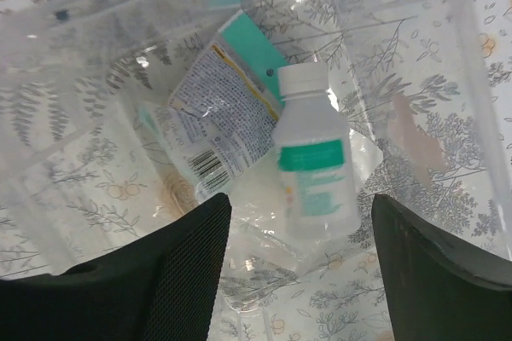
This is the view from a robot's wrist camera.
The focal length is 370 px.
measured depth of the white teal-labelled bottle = 20.2 centimeters
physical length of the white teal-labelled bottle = 10.1 centimeters
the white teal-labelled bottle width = 4.1 centimeters
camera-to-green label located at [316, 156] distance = 20.2 centimeters
